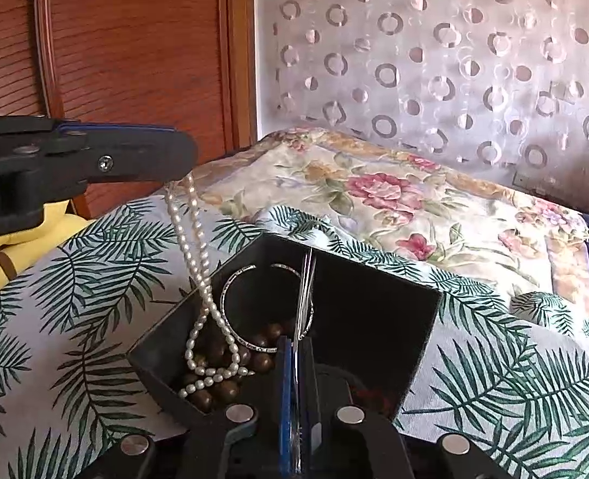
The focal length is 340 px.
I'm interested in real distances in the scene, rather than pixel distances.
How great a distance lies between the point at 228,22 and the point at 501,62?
1396 mm

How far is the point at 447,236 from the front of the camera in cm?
83.9

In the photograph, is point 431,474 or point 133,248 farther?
point 133,248

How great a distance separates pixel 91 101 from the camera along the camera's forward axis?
2.440ft

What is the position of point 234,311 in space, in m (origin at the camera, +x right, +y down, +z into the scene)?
(-0.038, 0.046, 0.208)

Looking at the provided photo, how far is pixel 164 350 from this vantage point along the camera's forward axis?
0.170 m

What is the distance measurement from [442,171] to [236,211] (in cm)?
81.5

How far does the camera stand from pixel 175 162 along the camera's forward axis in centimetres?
11.8

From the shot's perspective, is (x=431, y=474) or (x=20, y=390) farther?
(x=20, y=390)

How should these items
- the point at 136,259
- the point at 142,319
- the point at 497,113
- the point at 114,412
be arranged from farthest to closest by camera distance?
the point at 497,113 → the point at 136,259 → the point at 142,319 → the point at 114,412

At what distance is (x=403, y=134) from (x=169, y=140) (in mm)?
2009

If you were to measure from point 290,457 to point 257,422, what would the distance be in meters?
0.012

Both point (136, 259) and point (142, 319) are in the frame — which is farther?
point (136, 259)

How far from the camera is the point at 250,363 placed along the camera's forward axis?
0.618ft

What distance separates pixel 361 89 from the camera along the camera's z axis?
1.875 meters

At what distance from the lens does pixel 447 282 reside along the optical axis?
0.667 meters

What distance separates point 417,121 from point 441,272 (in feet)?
4.645

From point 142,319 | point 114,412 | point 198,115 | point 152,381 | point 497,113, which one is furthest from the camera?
point 497,113

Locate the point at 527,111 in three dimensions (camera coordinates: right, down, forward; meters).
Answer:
(1.278, -0.735, 1.425)

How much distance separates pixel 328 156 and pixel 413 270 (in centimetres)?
68.0

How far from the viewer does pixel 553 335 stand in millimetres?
210

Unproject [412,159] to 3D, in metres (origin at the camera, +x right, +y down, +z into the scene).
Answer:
(0.476, -0.329, 1.273)

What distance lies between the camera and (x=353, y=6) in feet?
5.266
